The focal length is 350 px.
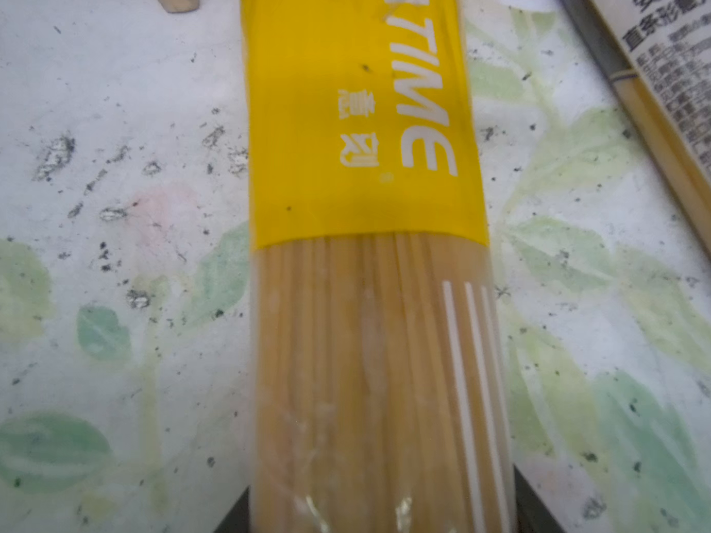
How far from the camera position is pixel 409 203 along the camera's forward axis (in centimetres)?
8.4

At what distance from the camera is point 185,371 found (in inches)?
4.43

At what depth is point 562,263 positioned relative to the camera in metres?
0.110

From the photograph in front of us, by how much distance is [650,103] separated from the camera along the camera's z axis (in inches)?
4.31

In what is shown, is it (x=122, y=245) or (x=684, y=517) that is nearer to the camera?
(x=684, y=517)

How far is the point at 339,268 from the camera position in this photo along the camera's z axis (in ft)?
0.253

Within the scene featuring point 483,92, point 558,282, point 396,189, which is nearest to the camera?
point 396,189

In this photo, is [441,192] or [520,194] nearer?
[441,192]

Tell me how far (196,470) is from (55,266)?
0.081 m

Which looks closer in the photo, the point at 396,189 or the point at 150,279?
the point at 396,189

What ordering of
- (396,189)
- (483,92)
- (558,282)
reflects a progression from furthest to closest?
(483,92) → (558,282) → (396,189)

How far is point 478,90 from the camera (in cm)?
13.3

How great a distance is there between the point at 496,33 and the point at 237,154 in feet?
0.379

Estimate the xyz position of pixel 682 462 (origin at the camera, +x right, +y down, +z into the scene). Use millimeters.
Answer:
(94, 53, 90)

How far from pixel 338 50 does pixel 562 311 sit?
100 millimetres

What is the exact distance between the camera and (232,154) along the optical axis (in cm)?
13.5

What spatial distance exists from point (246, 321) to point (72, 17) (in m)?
0.152

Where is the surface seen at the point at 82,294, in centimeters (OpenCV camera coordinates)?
(-8.8, 0.9, 12.3)

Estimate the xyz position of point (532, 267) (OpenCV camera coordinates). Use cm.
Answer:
(6.0, 0.0, 11.1)

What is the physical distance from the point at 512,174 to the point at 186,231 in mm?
117

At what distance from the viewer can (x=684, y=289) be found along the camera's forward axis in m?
0.103

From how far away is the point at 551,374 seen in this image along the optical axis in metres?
0.101

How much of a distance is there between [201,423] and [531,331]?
0.340 feet
